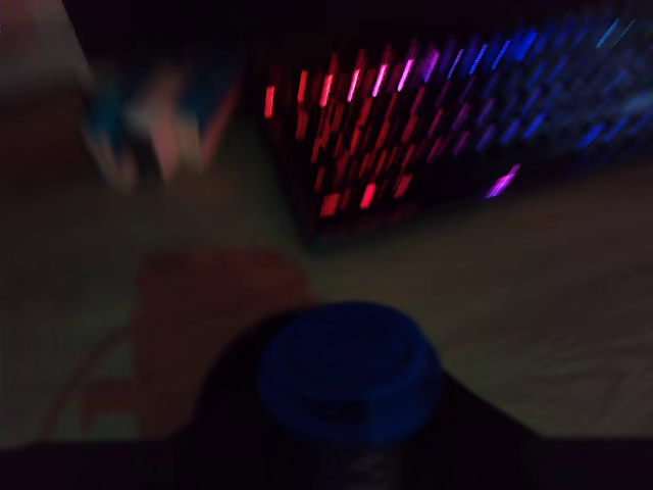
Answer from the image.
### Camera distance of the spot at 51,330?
I'd estimate 24.8 cm.

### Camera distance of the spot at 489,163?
I'd estimate 29.0 cm.

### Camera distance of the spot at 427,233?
I'd estimate 30.4 cm.

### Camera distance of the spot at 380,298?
I'd estimate 28.0 cm.

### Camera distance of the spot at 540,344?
I'd estimate 28.0 cm.

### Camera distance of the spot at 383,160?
I'd estimate 27.9 cm.

